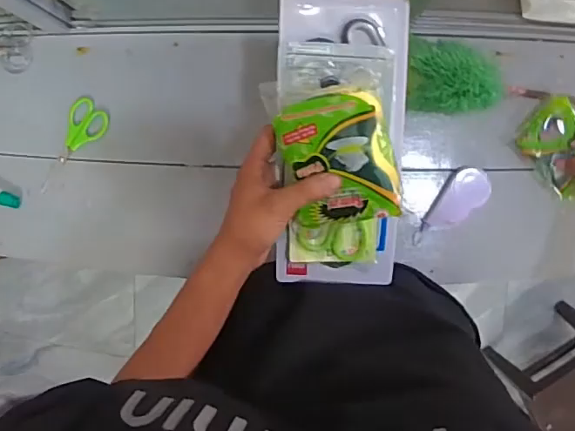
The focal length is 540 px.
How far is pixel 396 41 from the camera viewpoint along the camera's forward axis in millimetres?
403

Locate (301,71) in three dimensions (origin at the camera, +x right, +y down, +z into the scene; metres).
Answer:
(0.011, -0.111, 0.404)

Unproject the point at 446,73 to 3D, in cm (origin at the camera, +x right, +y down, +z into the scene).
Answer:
(17.2, -14.9, 54.7)

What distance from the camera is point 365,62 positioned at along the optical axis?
399mm

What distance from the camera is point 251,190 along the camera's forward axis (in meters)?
0.41

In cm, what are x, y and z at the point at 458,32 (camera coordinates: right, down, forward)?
(20.2, -20.9, 57.7)

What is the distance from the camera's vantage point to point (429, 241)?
1298 mm

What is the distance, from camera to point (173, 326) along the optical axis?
407 mm

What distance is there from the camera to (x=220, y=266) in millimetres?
408

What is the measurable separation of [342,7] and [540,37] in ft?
1.07

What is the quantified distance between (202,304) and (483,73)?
0.38m

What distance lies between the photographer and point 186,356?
41.0cm

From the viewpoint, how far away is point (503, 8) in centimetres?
57.2

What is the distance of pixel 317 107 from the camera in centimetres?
37.2
